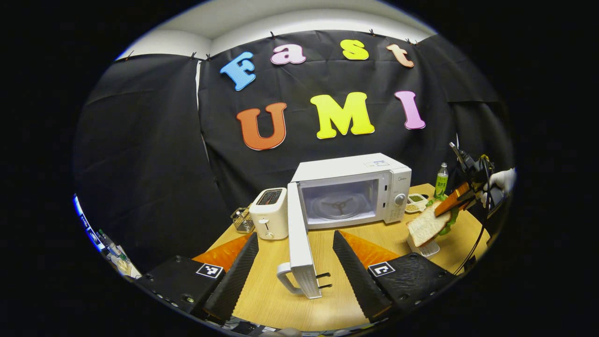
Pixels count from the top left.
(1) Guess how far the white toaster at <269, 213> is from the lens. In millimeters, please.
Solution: I'd estimate 468 millimeters.
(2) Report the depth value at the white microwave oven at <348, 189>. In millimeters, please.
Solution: It's 638 millimeters away.
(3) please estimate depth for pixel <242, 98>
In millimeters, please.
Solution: About 781 millimeters.
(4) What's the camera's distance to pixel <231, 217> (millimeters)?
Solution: About 554 millimeters.
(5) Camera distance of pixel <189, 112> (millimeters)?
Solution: Close to 681 millimeters.
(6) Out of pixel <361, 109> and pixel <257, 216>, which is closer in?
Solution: Pixel <257, 216> is closer to the camera.
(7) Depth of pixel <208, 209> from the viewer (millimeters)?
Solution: 799 millimeters.
